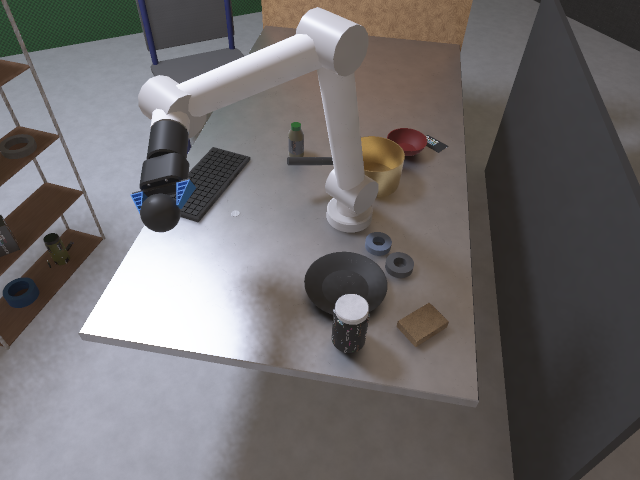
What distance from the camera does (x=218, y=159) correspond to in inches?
58.19

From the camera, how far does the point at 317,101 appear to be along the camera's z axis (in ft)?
5.753

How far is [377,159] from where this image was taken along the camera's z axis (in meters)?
1.496

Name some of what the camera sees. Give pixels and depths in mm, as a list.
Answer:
- bottle (296, 140): 1469 mm

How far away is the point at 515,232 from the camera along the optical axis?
6.058ft

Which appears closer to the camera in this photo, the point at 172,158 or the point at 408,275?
the point at 172,158

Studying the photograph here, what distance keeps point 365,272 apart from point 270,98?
863 millimetres

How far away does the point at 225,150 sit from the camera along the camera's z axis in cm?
151.5

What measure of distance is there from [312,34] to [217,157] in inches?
26.75

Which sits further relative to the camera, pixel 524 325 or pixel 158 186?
pixel 524 325

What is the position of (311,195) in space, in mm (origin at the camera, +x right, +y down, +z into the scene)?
(-24, -127, 1400)

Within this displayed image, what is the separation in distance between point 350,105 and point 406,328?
0.488 metres

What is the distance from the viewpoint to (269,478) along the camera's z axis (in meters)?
1.483

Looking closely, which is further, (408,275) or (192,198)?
(192,198)

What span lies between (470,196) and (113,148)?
1.864 m

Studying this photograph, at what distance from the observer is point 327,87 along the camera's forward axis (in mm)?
970

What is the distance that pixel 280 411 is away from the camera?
1.629 m

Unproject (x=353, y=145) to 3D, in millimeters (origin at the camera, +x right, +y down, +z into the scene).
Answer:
(75, -211, 1100)
